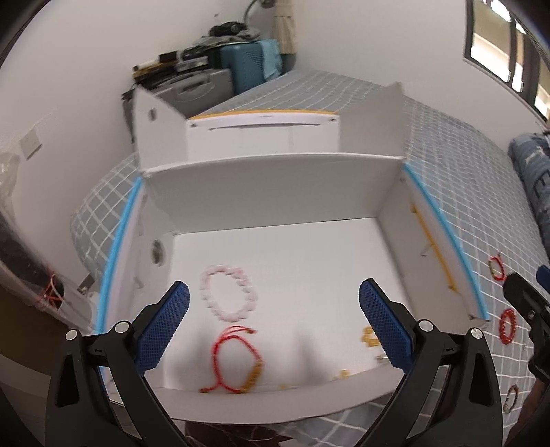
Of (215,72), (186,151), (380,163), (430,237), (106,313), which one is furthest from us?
(215,72)

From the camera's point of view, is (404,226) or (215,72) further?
(215,72)

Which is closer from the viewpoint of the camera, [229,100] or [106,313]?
[106,313]

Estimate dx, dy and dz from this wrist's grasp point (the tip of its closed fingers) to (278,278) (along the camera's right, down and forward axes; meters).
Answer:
(0.007, 0.032, 0.132)

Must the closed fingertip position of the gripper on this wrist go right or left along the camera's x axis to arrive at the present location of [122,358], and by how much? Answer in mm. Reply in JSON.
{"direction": "left", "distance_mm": 49}

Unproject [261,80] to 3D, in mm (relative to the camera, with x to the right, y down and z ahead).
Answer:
(-61, -753, 911)

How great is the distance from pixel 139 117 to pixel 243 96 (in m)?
0.667

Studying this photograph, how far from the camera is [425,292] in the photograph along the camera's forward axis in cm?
20.7

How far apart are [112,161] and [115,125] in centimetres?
15.6

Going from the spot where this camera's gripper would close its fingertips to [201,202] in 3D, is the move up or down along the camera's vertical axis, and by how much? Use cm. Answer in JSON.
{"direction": "up", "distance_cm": 6.4}

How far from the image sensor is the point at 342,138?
42.6 cm

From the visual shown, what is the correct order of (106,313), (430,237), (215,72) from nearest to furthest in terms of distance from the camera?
1. (106,313)
2. (430,237)
3. (215,72)

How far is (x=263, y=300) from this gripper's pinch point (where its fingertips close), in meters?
0.126

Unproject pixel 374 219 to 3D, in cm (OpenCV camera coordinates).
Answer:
(16.8, -1.0, 32.3)

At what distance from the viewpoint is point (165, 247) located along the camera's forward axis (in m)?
0.260

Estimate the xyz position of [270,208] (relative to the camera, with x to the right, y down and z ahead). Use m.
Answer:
(-0.005, -0.023, 0.284)

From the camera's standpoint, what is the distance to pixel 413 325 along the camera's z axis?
64 millimetres

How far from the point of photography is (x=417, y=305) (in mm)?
218

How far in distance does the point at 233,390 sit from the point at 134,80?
3.407 ft

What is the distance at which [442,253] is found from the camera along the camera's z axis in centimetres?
17.7

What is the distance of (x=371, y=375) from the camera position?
0.174 metres

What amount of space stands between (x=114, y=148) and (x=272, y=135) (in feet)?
2.402

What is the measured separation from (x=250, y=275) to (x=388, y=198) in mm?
230

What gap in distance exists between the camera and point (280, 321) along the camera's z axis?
0.748 feet

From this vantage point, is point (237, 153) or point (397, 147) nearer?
point (397, 147)

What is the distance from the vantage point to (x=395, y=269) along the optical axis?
0.266 meters

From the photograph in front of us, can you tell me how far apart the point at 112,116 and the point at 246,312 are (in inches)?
35.83
